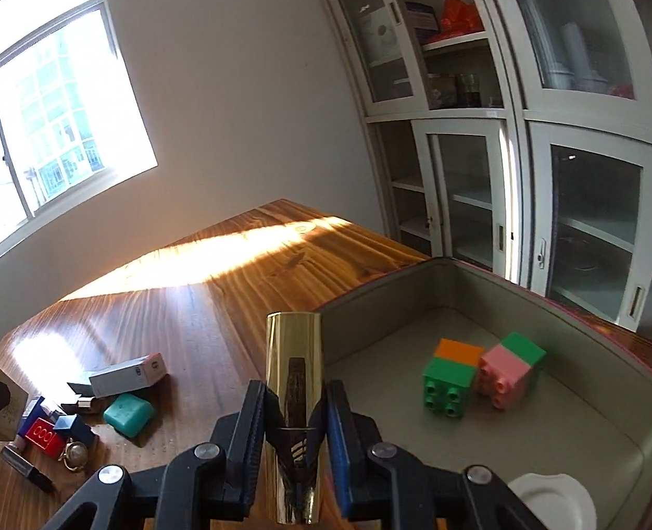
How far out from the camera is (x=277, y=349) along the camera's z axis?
115 mm

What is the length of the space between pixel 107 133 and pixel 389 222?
56.21 inches

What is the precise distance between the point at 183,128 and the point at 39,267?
886 millimetres

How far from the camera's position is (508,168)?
852mm

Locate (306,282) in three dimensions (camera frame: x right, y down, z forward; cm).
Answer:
(-2.4, 2.2, 40.3)

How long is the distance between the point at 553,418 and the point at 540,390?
0.025 meters

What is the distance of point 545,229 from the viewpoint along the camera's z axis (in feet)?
2.628

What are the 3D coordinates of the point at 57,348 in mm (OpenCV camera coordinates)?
(-481, 133, 410)

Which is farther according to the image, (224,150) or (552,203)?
(224,150)

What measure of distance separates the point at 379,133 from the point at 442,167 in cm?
43.7

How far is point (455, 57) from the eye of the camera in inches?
38.92

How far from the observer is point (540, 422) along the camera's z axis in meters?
0.157

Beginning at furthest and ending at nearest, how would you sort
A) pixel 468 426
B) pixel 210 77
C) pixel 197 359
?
pixel 210 77 > pixel 197 359 > pixel 468 426

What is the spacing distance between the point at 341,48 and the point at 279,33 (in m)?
0.296

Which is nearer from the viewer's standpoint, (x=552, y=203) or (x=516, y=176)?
(x=552, y=203)

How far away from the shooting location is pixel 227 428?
0.279 feet

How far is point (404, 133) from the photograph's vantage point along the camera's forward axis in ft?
4.795

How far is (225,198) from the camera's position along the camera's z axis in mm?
1303

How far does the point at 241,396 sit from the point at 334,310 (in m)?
0.108

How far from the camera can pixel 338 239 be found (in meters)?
0.506

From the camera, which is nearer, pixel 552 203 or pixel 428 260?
pixel 428 260

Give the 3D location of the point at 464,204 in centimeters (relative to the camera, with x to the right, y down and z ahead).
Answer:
(55.8, -25.5, 119.6)

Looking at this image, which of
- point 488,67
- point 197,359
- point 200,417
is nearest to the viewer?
point 200,417
